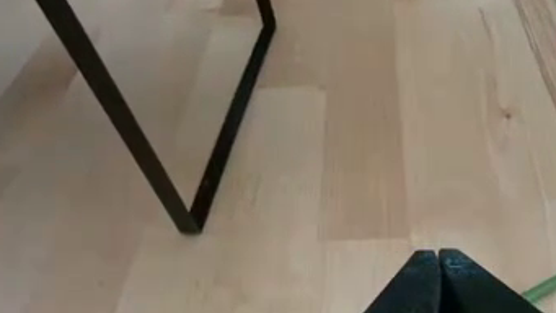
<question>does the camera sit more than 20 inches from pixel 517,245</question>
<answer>nope</answer>
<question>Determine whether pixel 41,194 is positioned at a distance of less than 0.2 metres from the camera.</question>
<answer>nope</answer>
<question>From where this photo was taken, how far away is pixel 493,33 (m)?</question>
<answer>0.365</answer>
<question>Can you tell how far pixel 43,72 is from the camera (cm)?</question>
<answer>43.3</answer>
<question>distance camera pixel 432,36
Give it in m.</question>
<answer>0.377</answer>
